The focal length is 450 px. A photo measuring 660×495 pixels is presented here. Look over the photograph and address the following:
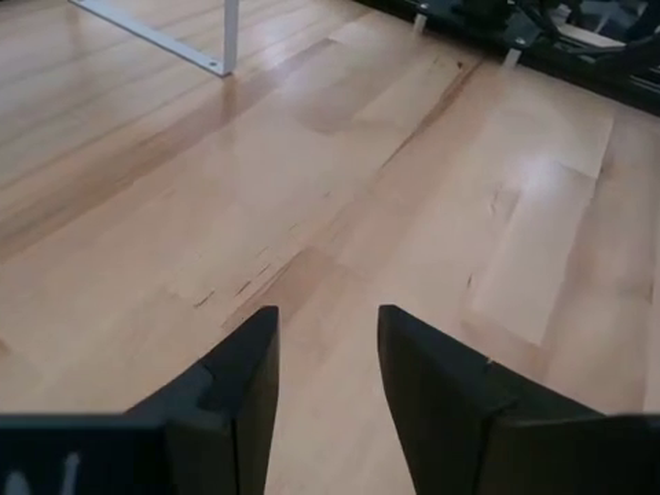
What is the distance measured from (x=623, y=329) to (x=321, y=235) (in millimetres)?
182

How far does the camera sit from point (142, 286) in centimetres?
22.0

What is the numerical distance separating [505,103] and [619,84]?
0.14 meters

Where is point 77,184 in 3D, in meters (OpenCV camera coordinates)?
(-0.155, -0.038, 0.259)

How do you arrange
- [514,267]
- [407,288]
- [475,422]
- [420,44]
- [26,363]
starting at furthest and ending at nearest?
[420,44] → [514,267] → [407,288] → [26,363] → [475,422]

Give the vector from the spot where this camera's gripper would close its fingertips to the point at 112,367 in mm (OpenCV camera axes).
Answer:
(-97, 33, 79)

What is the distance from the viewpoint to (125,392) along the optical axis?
18.3 centimetres

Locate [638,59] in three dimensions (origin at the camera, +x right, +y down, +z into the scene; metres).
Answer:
(0.310, -0.189, 0.476)

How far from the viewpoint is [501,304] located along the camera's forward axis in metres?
0.26

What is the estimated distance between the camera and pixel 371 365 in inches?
8.58

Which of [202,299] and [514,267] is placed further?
[514,267]

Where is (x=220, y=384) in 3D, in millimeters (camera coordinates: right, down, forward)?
(-17, 21, 66)

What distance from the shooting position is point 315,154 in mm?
326

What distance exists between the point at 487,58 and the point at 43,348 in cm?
51.0

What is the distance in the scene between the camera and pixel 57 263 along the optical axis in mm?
219

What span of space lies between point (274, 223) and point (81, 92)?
0.20 m

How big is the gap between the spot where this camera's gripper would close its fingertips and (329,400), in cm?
10.4

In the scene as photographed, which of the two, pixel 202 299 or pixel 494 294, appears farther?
pixel 494 294

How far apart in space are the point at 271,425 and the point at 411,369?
0.103 feet

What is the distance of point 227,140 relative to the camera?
0.32 meters

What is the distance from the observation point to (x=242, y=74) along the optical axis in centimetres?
38.6

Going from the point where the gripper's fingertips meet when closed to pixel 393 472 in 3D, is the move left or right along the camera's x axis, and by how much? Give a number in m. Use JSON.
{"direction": "right", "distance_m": 0.026}

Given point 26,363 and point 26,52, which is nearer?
point 26,363

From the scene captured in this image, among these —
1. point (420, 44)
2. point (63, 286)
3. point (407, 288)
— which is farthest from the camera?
point (420, 44)

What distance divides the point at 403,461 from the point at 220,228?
0.15 metres

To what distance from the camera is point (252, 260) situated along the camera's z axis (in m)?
0.25

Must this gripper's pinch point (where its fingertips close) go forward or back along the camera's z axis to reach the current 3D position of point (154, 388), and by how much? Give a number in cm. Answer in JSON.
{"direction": "forward", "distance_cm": 7.7}
